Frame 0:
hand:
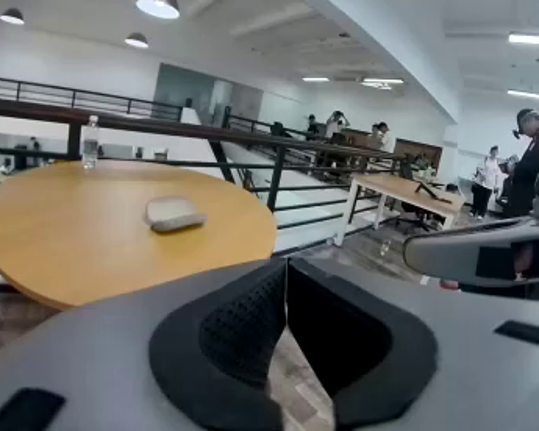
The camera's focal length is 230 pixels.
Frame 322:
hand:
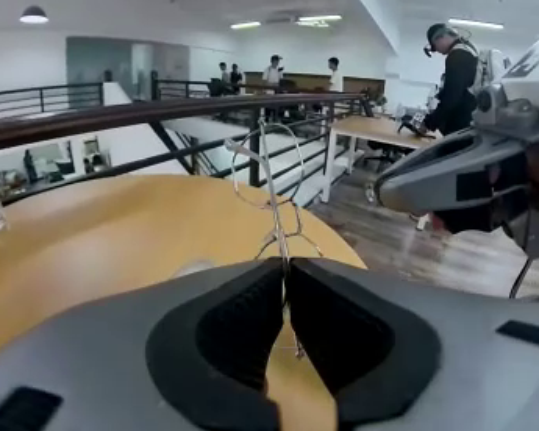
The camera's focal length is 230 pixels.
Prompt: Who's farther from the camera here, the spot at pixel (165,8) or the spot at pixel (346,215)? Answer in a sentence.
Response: The more distant is the spot at pixel (165,8).

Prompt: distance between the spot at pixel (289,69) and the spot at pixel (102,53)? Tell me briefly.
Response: 475 centimetres

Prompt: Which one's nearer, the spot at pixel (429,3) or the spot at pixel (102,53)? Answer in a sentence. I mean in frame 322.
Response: The spot at pixel (429,3) is nearer the lens.

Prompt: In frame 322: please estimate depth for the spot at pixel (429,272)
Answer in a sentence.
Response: I'd estimate 149 centimetres.

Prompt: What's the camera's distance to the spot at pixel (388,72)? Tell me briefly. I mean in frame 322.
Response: 488 centimetres or so.

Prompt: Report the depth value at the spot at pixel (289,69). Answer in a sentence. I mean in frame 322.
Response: That's 520 centimetres.

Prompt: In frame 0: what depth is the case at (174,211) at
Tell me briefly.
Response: About 69 centimetres.

